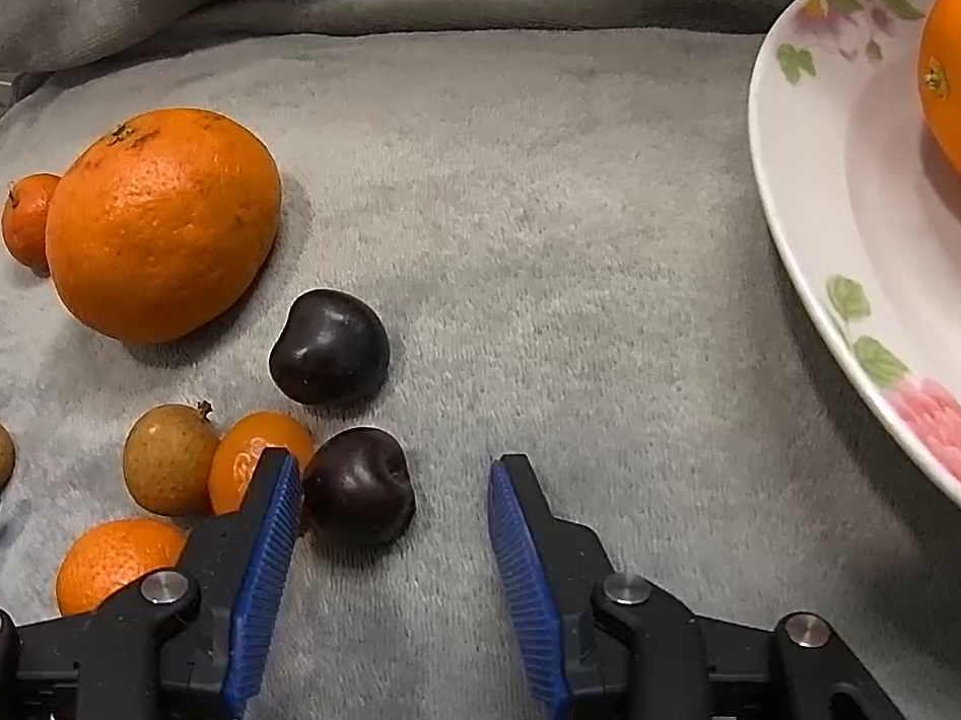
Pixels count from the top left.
If a sorter got both items wrong, which would it have put in the 'large' bin: the dark cherry at pixel <333, 351> or the orange at pixel <164, 218>? -> the dark cherry
Does the dark cherry at pixel <333, 351> need a bigger clear spot on the shelf than the orange at pixel <164, 218> before the robot sets it down? -> no
Would sliding the orange at pixel <164, 218> rightward in the image start closing the horizontal gap to the dark cherry at pixel <333, 351>? -> yes
Of the dark cherry at pixel <333, 351> and the orange at pixel <164, 218>, how many sit further left in the photo than the orange at pixel <164, 218>: none or one? -> none
With a gradient filter shading the lower part of the frame, which of the dark cherry at pixel <333, 351> or the orange at pixel <164, 218> receives heavier shading? -> the dark cherry
